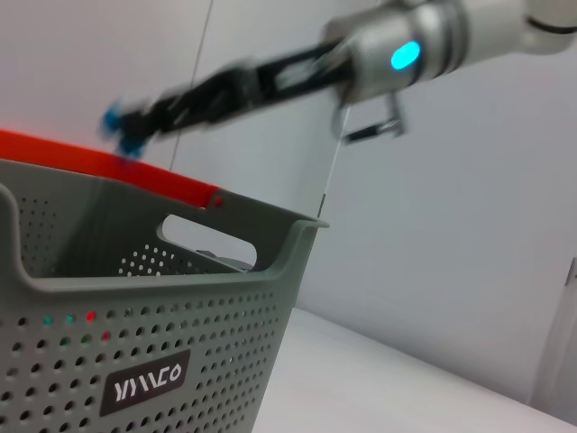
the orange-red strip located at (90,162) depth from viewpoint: 0.510 m
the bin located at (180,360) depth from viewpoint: 0.295 m
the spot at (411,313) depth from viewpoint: 0.887 m
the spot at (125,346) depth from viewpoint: 0.257 m
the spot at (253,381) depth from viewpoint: 0.386 m
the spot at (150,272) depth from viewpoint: 0.512 m
